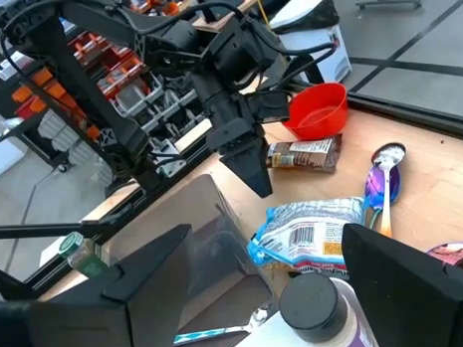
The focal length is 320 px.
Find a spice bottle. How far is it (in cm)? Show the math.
Position in the image: (87, 257)
Edge pixels: (75, 269), (93, 242)
Size in pixels = √((93 − 75)² + (269 − 242)²) = 32 px
Physical size ≈ 5.2 cm
Depth = focal length × physical size / size in pixels = 320 × 5.2 / 32 = 52.0 cm
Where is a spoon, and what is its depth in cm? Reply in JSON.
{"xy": [387, 157], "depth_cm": 41.8}
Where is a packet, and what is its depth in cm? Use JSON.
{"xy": [297, 242], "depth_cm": 35.0}
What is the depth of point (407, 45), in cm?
220.2
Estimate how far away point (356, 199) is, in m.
0.384
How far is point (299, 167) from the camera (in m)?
0.524
